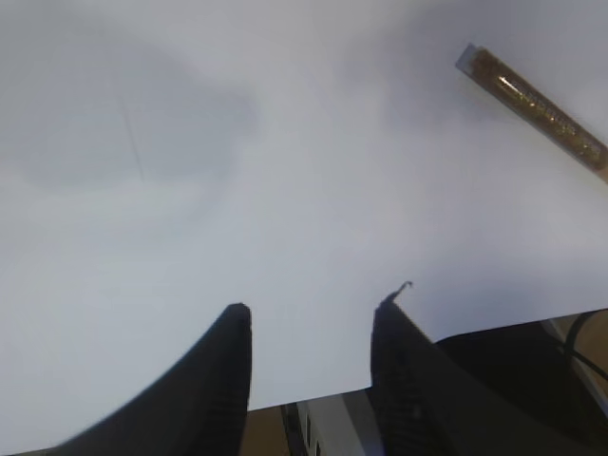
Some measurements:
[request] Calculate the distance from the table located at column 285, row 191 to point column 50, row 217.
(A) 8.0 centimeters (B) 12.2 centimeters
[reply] (B) 12.2 centimeters
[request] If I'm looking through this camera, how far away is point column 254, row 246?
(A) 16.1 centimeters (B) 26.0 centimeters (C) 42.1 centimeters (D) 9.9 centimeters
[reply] (B) 26.0 centimeters
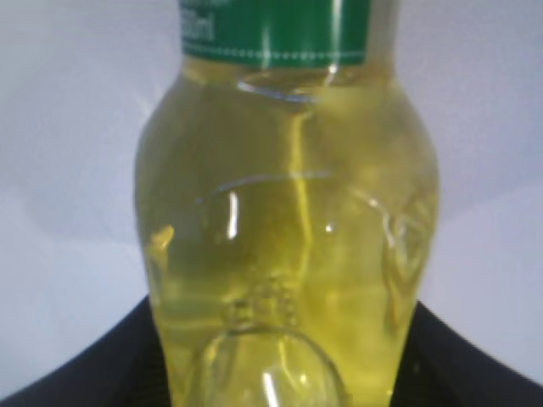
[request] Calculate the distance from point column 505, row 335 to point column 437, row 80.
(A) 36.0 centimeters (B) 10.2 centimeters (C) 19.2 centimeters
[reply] (B) 10.2 centimeters
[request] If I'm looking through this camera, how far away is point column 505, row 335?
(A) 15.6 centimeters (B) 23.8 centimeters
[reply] (A) 15.6 centimeters
